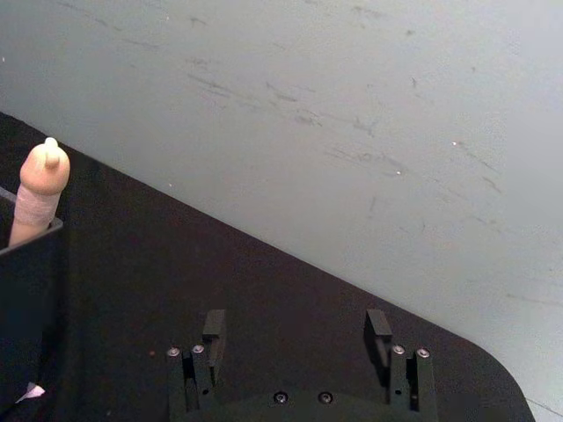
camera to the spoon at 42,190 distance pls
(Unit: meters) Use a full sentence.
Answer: The spoon at 42,190 lies at roughly 0.144 metres from the camera.
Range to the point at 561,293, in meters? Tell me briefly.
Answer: The point at 561,293 sits 0.379 metres from the camera.
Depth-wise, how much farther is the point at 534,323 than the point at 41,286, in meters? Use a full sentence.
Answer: Relative to the point at 41,286, the point at 534,323 is further back by 0.229 metres.
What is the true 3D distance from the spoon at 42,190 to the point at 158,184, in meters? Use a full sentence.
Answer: Taking depth into account, the spoon at 42,190 and the point at 158,184 are 0.342 metres apart.
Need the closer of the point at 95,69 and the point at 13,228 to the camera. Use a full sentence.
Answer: Of the point at 95,69 and the point at 13,228, the lower depth value goes to the point at 13,228.
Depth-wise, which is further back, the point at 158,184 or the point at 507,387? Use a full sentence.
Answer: Seen from the camera, of the point at 158,184 and the point at 507,387 the further one is the point at 158,184.
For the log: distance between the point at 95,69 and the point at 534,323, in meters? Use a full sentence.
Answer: The point at 95,69 and the point at 534,323 sit about 0.623 metres from each other.
